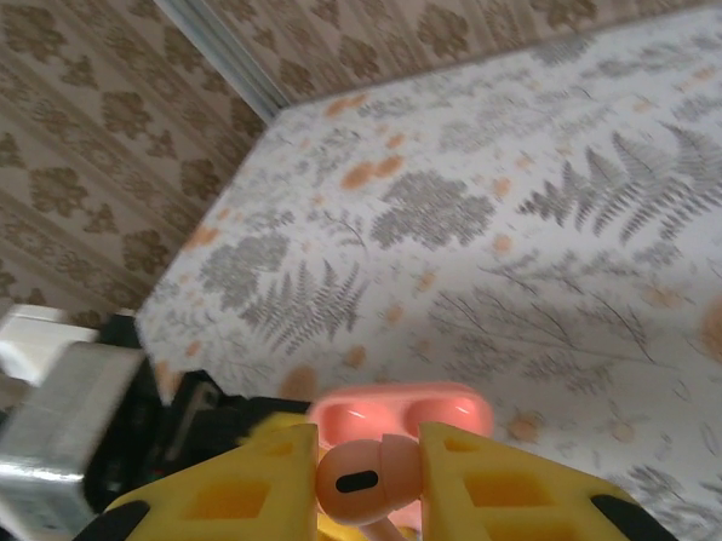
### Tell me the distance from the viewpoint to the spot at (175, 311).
22.4 inches

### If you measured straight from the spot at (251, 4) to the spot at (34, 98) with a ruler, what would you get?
12.1 inches

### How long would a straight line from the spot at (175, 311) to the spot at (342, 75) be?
16.0 inches

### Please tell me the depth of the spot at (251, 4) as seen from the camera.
25.7 inches

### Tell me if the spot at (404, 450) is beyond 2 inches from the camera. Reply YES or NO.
YES

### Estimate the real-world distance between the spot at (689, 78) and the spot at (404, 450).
14.6 inches

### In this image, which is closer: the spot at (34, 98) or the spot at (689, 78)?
the spot at (689, 78)

